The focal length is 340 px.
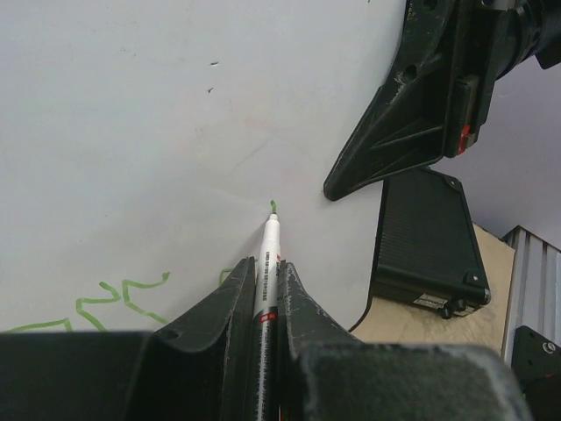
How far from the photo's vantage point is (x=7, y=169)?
0.367 feet

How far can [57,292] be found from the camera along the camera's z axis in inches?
5.60

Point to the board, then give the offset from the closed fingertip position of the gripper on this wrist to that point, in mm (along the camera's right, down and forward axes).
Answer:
[158, 132], offset (-42, -56, -14)

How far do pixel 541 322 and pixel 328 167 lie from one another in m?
0.45

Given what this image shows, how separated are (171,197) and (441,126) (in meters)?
0.16

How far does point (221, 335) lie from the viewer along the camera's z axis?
6.8 centimetres

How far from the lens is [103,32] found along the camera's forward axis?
109 mm

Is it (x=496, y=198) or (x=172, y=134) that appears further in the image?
(x=496, y=198)

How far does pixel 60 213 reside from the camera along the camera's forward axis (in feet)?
0.42

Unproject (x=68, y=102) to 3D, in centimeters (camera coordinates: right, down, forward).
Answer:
(-7.3, -3.7, 11.3)

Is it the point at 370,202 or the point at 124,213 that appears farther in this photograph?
the point at 370,202

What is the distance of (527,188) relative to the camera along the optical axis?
528 millimetres

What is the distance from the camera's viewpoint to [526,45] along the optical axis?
0.683 ft

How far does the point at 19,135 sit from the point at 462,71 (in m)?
0.21

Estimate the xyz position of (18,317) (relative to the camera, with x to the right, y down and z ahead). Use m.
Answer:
(-0.109, 0.042, 0.138)

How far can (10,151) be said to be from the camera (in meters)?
0.11

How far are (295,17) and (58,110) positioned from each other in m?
0.10

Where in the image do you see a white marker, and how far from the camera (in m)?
(267, 254), 0.140 m

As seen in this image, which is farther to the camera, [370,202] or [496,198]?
[496,198]
